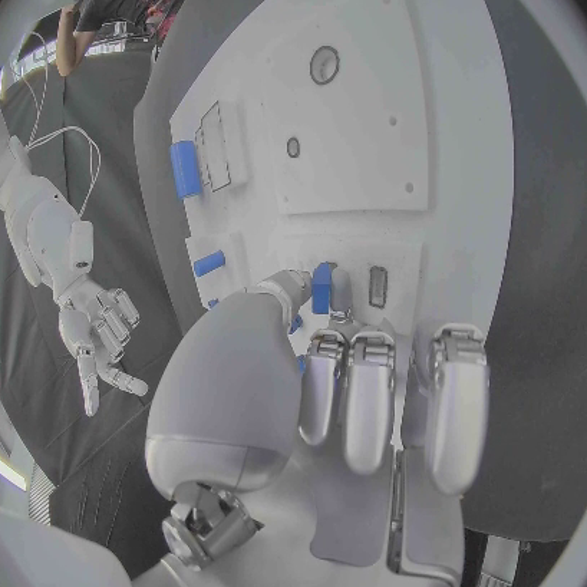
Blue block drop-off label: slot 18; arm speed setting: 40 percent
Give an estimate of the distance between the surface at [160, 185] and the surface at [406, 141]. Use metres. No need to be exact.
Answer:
0.48
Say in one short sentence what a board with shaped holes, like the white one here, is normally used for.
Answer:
It is normally used for practising fitting matching pegs or blocks into the holes.
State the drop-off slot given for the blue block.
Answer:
Slot 18
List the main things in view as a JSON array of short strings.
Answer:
["robot hands", "blue blocks", "white board with holes", "white cables", "dark cloth", "person's arm"]
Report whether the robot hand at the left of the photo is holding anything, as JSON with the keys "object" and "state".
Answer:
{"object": "left robot hand", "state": "empty"}
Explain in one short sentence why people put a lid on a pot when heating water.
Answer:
A lid traps heat and steam, so the water boils faster and uses less energy.
